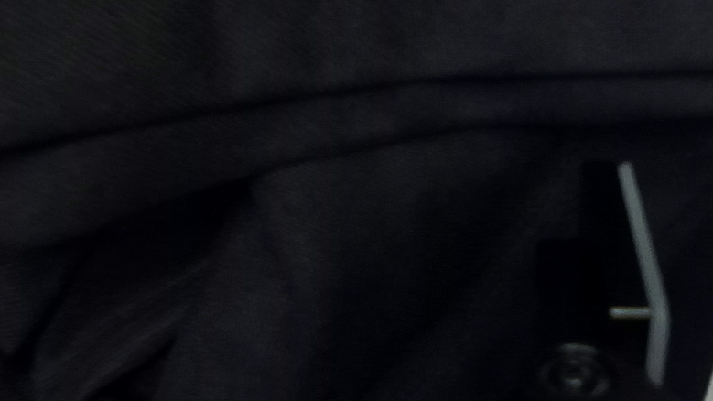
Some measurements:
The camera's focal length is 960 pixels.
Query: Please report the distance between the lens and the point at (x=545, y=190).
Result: 168 mm
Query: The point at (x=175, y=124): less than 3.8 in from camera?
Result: No
